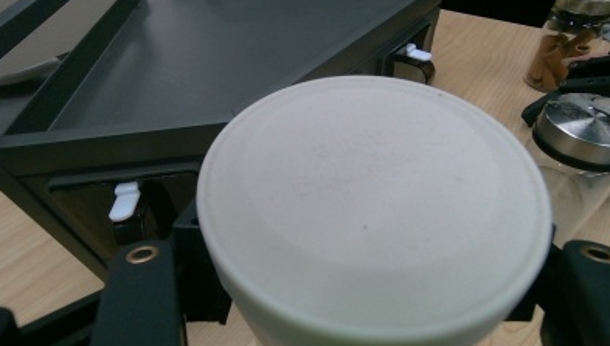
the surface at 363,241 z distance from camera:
7 centimeters
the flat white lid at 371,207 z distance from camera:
7 centimeters
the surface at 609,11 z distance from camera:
37 centimeters
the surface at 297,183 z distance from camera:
7 centimeters
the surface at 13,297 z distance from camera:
28 centimeters
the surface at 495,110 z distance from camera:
39 centimeters
